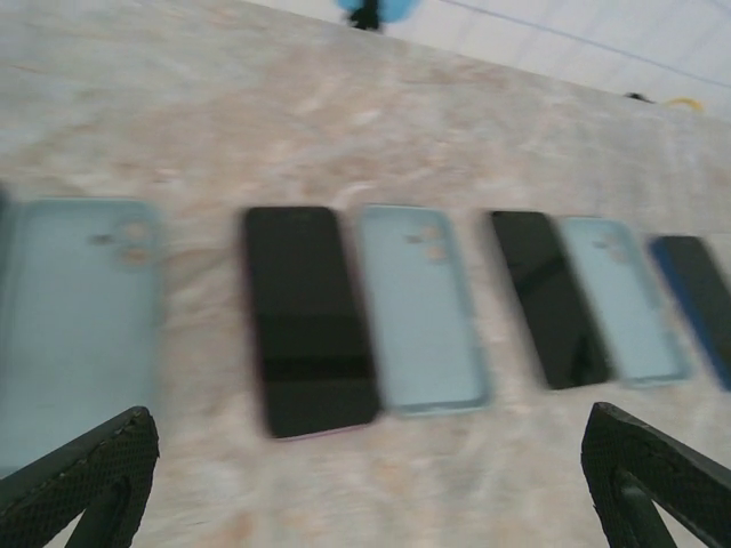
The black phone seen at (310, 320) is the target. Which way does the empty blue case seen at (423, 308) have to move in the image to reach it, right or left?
left
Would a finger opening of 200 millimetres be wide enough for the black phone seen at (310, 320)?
yes
